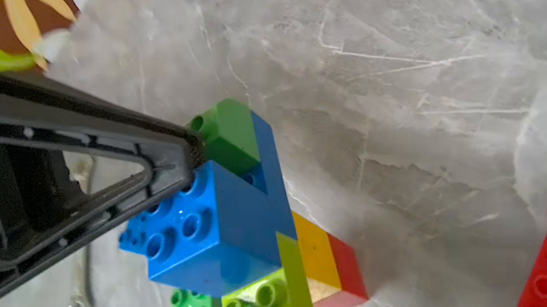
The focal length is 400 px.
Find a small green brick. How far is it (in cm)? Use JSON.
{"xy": [223, 124], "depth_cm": 17.0}
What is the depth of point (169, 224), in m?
0.14
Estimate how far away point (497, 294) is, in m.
0.20
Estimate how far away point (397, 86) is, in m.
0.28
